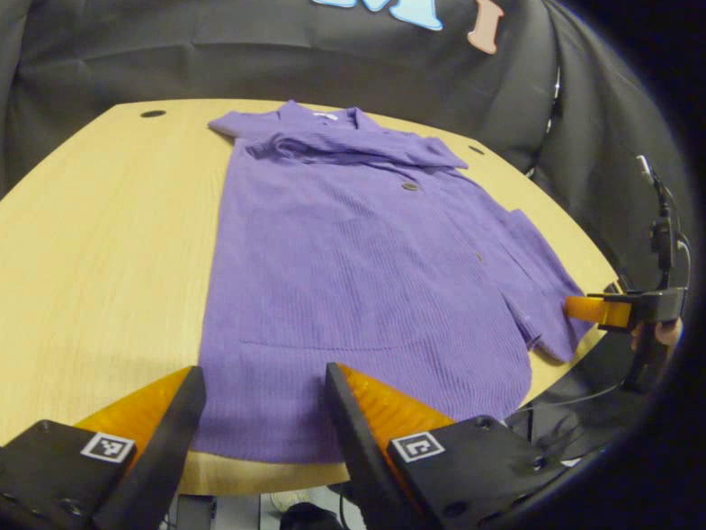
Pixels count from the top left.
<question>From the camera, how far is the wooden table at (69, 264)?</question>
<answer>0.157 m.</answer>
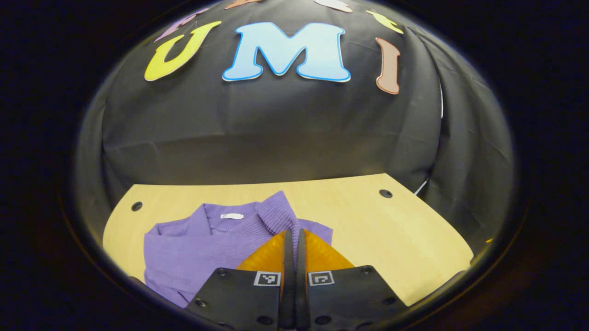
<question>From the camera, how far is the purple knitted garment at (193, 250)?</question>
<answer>0.207 m.</answer>
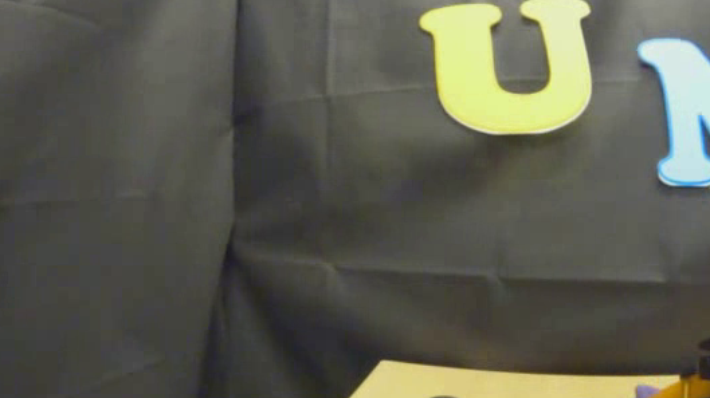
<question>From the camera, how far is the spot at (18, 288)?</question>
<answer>0.557 m.</answer>
